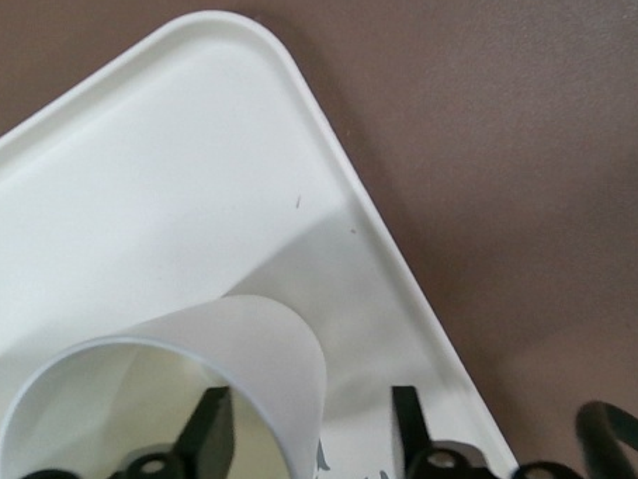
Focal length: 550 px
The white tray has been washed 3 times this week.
Question: Distance of the surface at x=151, y=62 from the lens?
Answer: Approximately 19.8 cm.

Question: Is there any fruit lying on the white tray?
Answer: No, there is no fruit on the tray.

Question: Which is farther out, the cup located at x=266, y=346 or the tray located at x=145, y=156?
Answer: The tray, it's more distant.

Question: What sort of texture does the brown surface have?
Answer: Fine-grained and leathery

Question: In three-dimensional space, how far apart are the cup located at x=266, y=346 and the surface at x=592, y=181?
Answer: The distance is about 12.1 cm.

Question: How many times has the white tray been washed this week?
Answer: It has been washed 3 times this week.

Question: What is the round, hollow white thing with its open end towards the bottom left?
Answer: It looks like a white cup.

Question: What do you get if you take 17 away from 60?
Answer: 43

